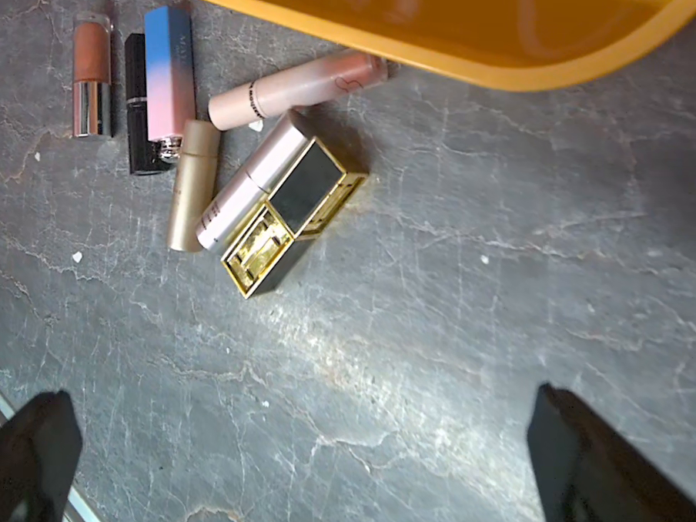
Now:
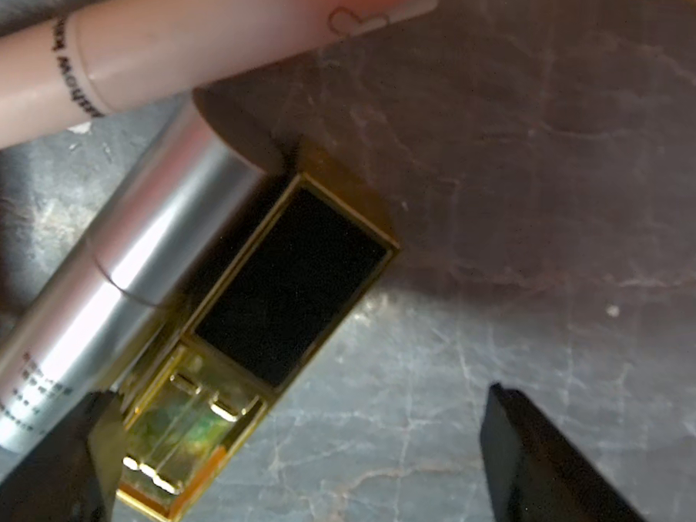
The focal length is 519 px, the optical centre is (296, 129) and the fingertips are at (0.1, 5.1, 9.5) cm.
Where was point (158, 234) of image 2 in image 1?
[267, 160]
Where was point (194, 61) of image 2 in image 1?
[292, 98]
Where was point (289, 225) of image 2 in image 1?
[309, 158]
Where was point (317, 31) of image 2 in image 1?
[335, 90]
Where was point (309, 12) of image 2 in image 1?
[332, 82]
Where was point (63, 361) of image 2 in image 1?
[227, 210]
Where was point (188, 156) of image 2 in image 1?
[282, 132]
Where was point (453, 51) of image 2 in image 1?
[402, 107]
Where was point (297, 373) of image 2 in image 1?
[309, 234]
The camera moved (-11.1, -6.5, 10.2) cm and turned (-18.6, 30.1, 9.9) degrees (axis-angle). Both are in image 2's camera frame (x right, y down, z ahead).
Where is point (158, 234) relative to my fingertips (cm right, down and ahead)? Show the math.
In image 1: (267, 160)
Lens distortion: small
With the camera's turn undone = (267, 160) rotated by (18.6, -30.1, -9.9) degrees = (-63, 8)
Shift in y = 8 − 234 = -226 px
Pixels from centre = 8 − 129 = -121 px
Depth = (focal length × move down − pixels from centre × move ahead) ÷ shift = (519 × (-6.5) − (-121) × 10.2) ÷ (-226) = (-3373.5 − (-1234.2)) ÷ (-226) = -2139.3 ÷ (-226) = 9.5 cm
Right of the camera = (x − centre x) × depth ÷ focal length = (158 − 296) × 9.5 ÷ 519 = -2.5 cm
Down from the camera = (y − centre y) × depth ÷ focal length = (234 − 129) × 9.5 ÷ 519 = 1.9 cm
Offset = (right, down, depth) − fingertips = (-2.5, 1.9, 9.5) − (0.1, 5.1, 9.5) = (-2.6, -3.2, 0.0) cm
Would closing now pinch that exact spot? no
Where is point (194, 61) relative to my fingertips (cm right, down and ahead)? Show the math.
In image 1: (292, 98)
Lens distortion: small
With the camera's turn undone = (292, 98) rotated by (18.6, -30.1, -9.9) degrees = (-51, -76)
Shift in x = -51 − 194 = -245 px
Pixels from centre = -51 − 296 = -347 px
Depth = (focal length × move right − pixels from centre × move ahead) ÷ shift = (519 × (-11.1) − (-347) × 10.2) ÷ (-245) = (-5760.9 − (-3539.4)) ÷ (-245) = -2221.5 ÷ (-245) = 9.1 cm
Right of the camera = (x − centre x) × depth ÷ focal length = (194 − 296) × 9.1 ÷ 519 = -1.8 cm
Down from the camera = (y − centre y) × depth ÷ focal length = (61 − 129) × 9.1 ÷ 519 = -1.2 cm
Offset = (right, down, depth) − fingertips = (-1.8, -1.2, 9.1) − (0.1, 5.1, 9.5) = (-1.9, -6.3, -0.4) cm
Would closing now pinch that exact spot? no
